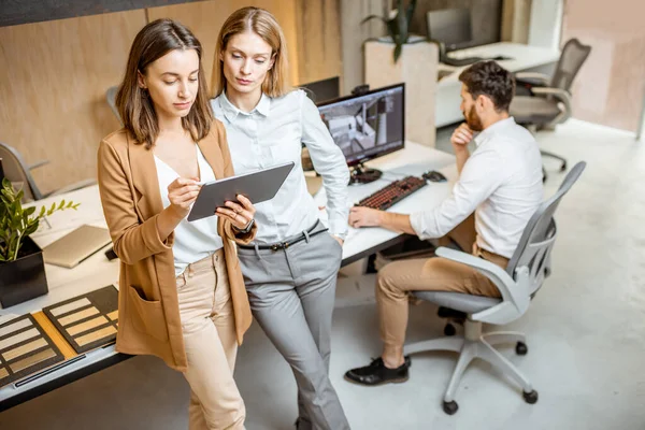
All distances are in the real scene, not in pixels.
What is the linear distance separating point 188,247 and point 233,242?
0.49 ft

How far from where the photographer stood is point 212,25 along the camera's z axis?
4.41 meters

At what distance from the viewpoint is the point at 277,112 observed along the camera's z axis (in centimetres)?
197

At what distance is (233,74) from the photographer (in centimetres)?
185

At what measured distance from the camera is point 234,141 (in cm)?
194

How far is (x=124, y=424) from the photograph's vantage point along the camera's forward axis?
264 centimetres

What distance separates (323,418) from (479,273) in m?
0.82

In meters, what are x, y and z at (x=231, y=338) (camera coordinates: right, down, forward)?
(-0.27, 0.36, 1.99)

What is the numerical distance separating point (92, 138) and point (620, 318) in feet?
11.1

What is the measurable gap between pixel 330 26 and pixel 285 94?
6.96 feet

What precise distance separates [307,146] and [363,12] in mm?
2166

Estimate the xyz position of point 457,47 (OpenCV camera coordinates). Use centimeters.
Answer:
(113, -140, 564)

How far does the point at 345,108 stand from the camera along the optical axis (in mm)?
2941

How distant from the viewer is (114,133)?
167 centimetres

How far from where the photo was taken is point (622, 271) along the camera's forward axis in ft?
11.7

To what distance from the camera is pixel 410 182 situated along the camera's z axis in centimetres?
300

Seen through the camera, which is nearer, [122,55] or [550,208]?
[550,208]

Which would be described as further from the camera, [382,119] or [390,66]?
[390,66]

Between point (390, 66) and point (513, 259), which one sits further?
point (390, 66)

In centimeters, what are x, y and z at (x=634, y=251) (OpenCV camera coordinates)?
(175, 20, 376)

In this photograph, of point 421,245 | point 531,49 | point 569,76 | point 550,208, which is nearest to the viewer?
point 550,208

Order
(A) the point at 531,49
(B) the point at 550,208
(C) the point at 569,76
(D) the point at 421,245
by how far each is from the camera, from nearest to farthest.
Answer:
1. (B) the point at 550,208
2. (D) the point at 421,245
3. (C) the point at 569,76
4. (A) the point at 531,49

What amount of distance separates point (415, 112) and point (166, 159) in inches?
105
